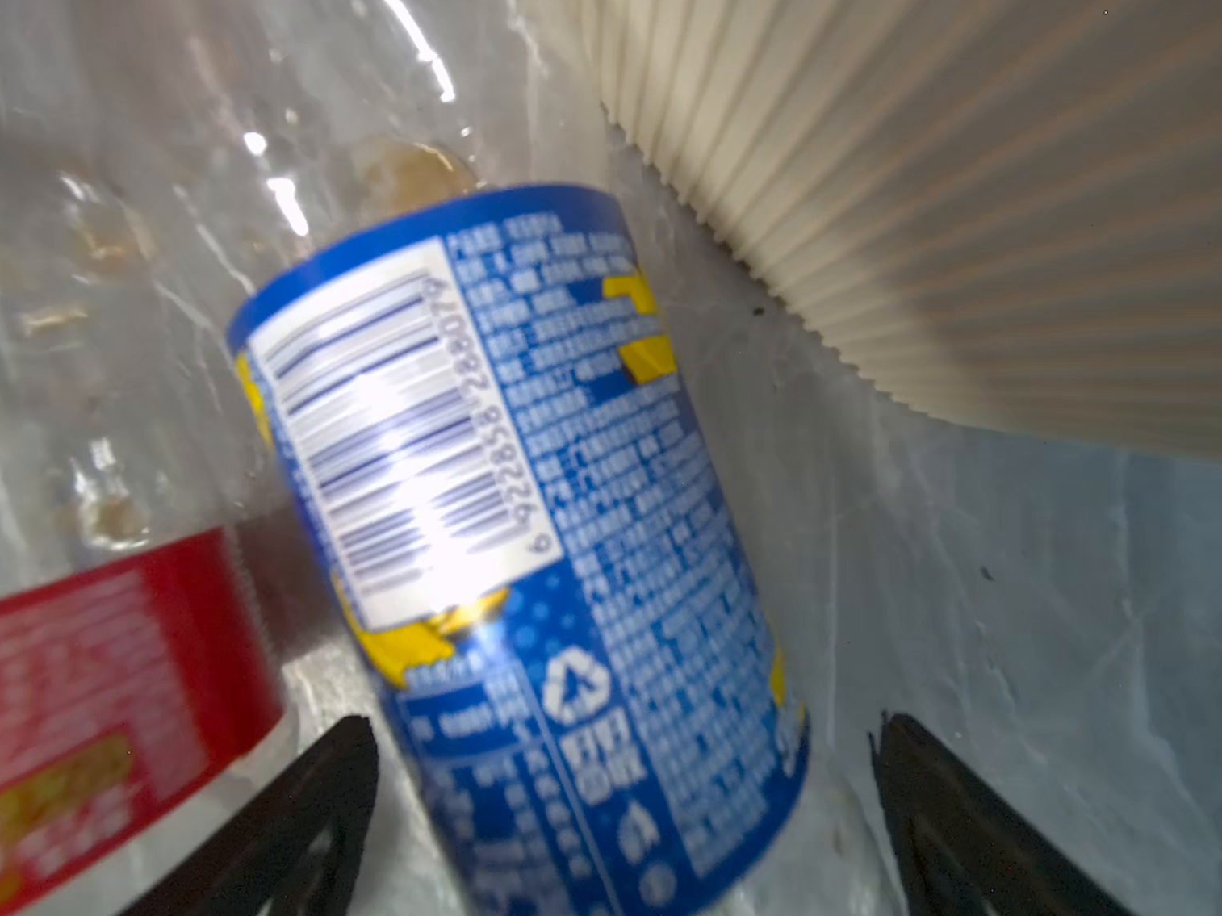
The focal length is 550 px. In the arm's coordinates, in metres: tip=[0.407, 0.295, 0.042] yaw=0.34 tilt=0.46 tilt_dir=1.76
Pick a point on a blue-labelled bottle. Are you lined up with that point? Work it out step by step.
Blue-labelled bottle: pixel (366, 113)
Going straight down, the gripper lands at: (618, 744)
Gap right in the image ≈ -0.050 m
Gap up in the image ≈ 0.112 m
Image right, in the arm's axes = (cos(yaw), sin(yaw)) = (cos(0.34), sin(0.34)) = (0.943, 0.333)
Image up, in the arm's axes = (-sin(yaw), cos(yaw)) = (-0.333, 0.943)
Move = gap right * image right + gap up * image up = -0.050 * (0.943, 0.333) + 0.112 * (-0.333, 0.943) = (-0.084, 0.089) m
New position = tip + move = (0.407, 0.295) + (-0.084, 0.089) = (0.323, 0.384) m
Distance to move = sqrt((-0.084)^2 + 0.089^2) = 0.122 m
Lined up (within 0.02 m)? 0.122 >= 0.02, so no
